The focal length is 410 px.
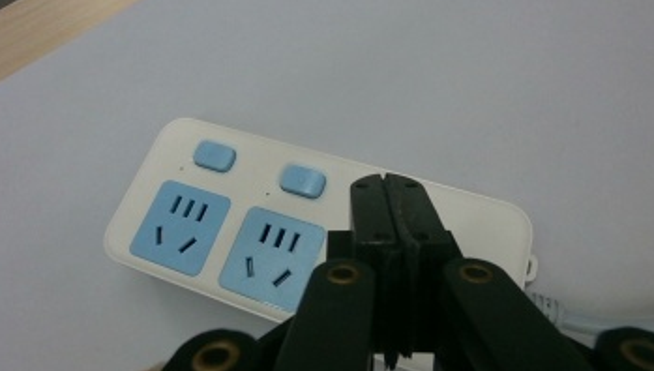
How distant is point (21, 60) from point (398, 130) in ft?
0.891

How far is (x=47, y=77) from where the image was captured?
0.850 feet

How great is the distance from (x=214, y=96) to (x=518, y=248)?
0.177m

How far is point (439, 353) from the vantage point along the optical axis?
76 mm

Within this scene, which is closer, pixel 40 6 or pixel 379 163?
pixel 379 163

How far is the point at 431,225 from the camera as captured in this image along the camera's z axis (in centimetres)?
8.6

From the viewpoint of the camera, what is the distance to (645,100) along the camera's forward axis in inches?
7.71

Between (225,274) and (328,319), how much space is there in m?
0.109

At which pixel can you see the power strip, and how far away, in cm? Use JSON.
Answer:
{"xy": [317, 227], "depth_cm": 16.3}

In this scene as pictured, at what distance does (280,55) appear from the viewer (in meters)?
0.239

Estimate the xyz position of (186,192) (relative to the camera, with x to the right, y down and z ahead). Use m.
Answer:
(-0.060, 0.003, 0.178)

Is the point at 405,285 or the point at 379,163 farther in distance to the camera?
the point at 379,163

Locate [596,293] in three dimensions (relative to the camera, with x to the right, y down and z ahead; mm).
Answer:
(115, 46, 167)

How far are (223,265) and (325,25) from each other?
156mm

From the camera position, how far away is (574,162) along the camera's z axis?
0.189 metres

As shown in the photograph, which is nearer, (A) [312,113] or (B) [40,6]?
(A) [312,113]

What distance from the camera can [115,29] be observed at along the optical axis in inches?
10.52

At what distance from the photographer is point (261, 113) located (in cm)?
22.5
